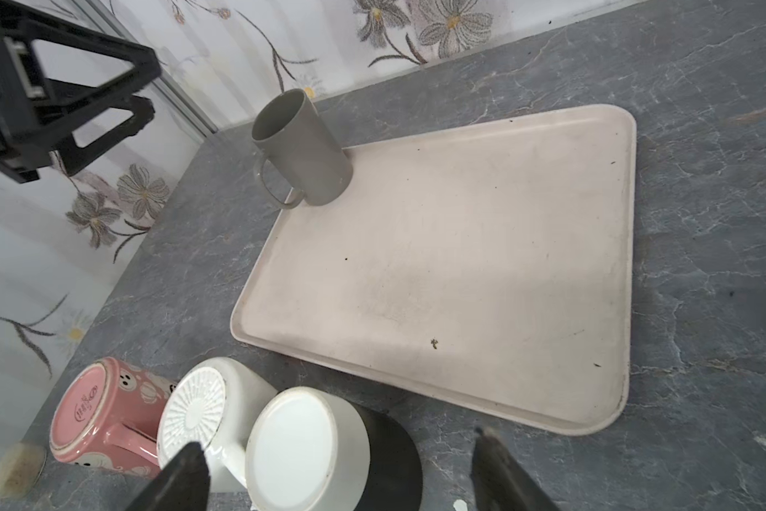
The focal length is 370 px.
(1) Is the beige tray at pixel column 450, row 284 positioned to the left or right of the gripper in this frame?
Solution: right
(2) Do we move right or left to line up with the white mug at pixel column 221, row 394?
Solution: left
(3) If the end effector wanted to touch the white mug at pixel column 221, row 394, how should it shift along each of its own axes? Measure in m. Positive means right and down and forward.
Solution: (-0.087, 0.137, 0.151)
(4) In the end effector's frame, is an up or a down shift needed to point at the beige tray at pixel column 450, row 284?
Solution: down
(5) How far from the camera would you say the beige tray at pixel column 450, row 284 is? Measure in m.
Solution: 0.332
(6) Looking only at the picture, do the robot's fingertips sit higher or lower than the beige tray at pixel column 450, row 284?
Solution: lower
